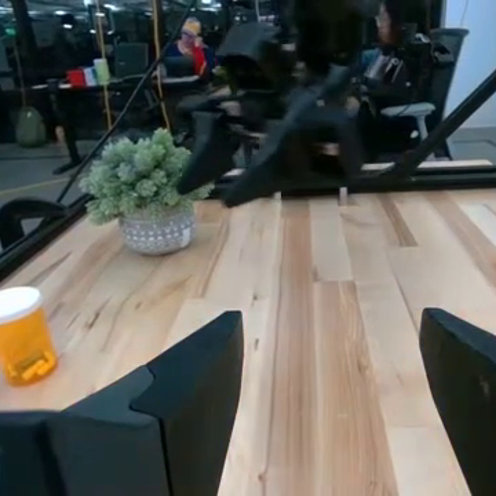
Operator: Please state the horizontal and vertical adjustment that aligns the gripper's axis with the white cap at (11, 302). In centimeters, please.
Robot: You'd move 22.8 centimeters left and 9.6 centimeters down.
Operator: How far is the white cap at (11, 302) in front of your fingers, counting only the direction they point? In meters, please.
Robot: Approximately 0.208 meters.
